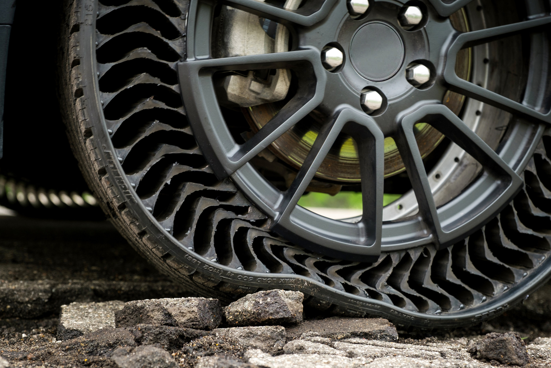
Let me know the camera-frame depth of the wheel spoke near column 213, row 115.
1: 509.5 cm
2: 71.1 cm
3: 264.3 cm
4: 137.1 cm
2: 71.1 cm
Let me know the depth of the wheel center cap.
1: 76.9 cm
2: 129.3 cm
1: 76.9 cm
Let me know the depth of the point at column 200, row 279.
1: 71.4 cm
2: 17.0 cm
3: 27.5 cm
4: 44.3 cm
1: 71.4 cm
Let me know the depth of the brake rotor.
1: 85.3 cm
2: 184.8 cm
1: 85.3 cm
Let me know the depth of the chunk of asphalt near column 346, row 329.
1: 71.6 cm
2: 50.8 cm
1: 71.6 cm
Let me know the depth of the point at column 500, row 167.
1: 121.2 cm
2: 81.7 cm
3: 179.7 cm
2: 81.7 cm
